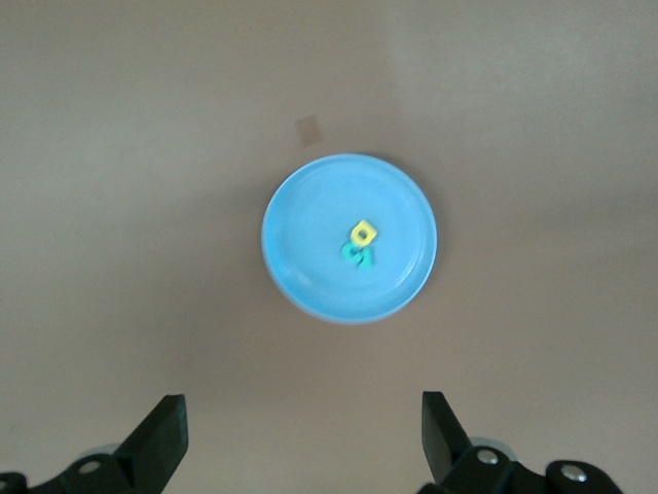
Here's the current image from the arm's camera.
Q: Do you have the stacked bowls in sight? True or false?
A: False.
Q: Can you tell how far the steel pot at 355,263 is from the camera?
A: Can't see any steel pot.
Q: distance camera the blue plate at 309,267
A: 48 centimeters.
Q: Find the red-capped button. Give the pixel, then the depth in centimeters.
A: Red-capped button not found.
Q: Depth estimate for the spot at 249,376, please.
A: 55 centimeters.
